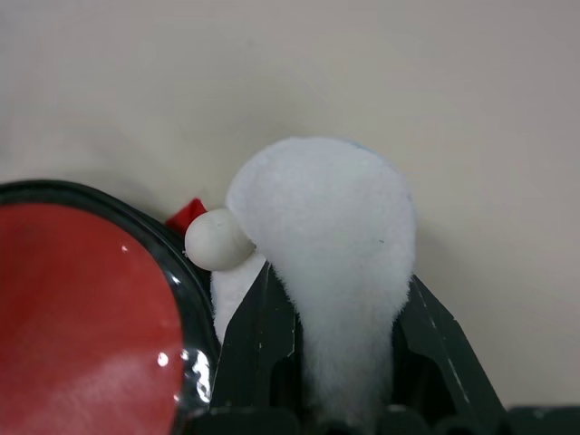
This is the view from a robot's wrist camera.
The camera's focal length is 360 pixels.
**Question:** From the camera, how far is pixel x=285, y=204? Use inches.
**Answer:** The estimated depth of pixel x=285, y=204 from the camera is 2.9 in.

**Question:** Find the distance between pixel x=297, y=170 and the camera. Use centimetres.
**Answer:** In camera coordinates, pixel x=297, y=170 has a depth of 7.4 cm.

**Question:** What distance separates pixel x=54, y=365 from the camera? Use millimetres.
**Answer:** From the viewpoint of this photo, pixel x=54, y=365 is 137 mm away.

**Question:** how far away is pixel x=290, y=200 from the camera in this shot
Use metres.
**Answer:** Relative to the camera, pixel x=290, y=200 sits at a depth of 0.072 m.

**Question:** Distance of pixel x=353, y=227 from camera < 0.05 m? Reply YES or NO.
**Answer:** NO.

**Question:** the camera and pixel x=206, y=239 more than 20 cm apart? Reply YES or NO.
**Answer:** NO.

